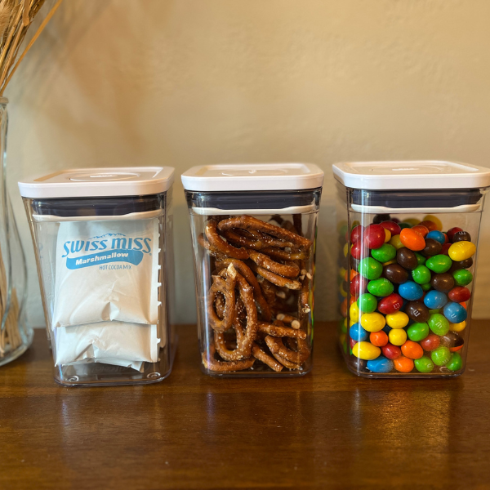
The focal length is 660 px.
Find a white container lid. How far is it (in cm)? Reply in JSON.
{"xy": [99, 183], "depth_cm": 46.8}
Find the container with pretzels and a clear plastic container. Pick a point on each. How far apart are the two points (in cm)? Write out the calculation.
Container with pretzels: at (254, 266), depth ≈ 50.7 cm
Clear plastic container: at (105, 271), depth ≈ 49.4 cm
Difference across the image ≈ 11.2 cm
Depth difference = 50.7 − 49.4 = 1.3 cm
Total distance = √(difference across the image² + depth difference²) = √(11.2² + 1.3²) = 11.3 cm
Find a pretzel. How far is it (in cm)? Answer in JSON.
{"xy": [264, 229], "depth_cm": 48.7}
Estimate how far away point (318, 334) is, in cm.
60.4
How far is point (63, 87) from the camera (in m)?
0.591
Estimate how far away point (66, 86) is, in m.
0.590
